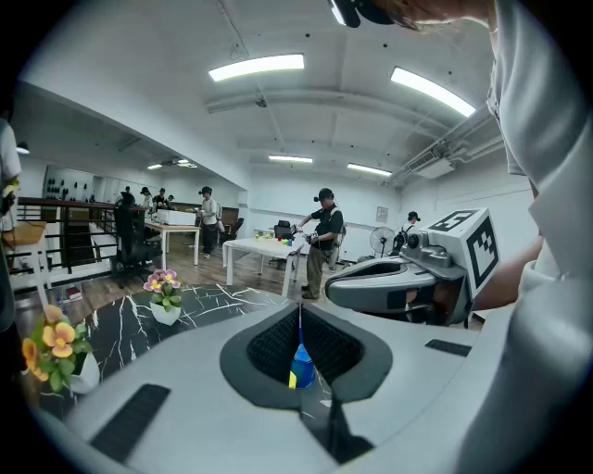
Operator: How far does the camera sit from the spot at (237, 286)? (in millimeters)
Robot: 607 mm
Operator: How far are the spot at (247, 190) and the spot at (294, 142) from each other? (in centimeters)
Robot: 224.6 cm
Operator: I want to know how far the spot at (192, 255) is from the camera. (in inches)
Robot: 106.8 in
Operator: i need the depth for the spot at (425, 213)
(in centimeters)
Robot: 299.5 cm
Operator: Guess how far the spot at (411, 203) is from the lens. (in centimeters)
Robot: 363.1 cm
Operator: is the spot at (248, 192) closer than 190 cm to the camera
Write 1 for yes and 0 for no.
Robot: 0
